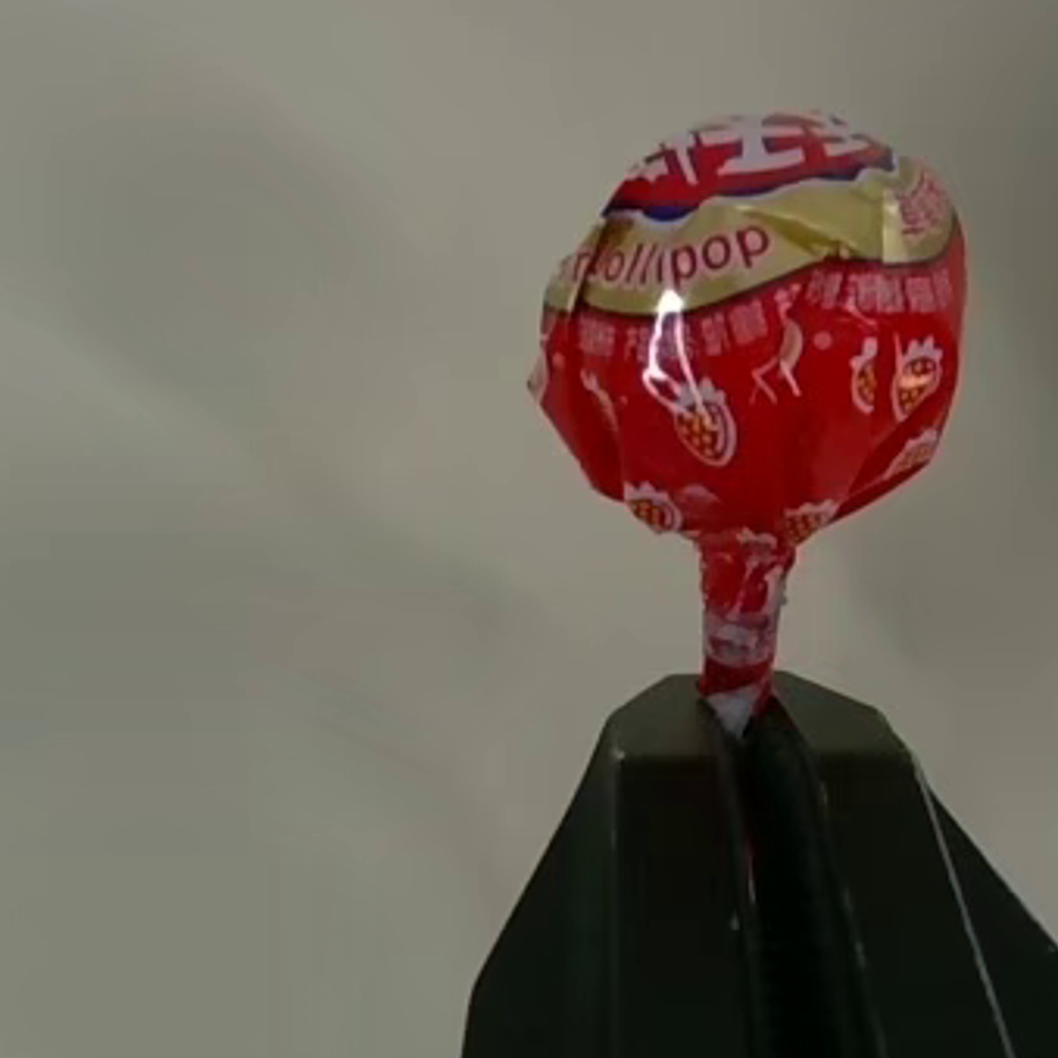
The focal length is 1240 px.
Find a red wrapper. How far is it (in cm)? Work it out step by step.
Pixel: (753, 326)
Edges: (565, 256), (890, 488)
Apparent size = sqrt((890 - 565)^2 + (488 - 256)^2) = 399 px
Actual size ≈ 2.8 cm
Distance = focal length * actual size / apparent size = 1240 * 2.8 / 399 = 8.7 cm
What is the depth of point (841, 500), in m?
0.08
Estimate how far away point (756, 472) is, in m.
0.08
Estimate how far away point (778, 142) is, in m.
0.08
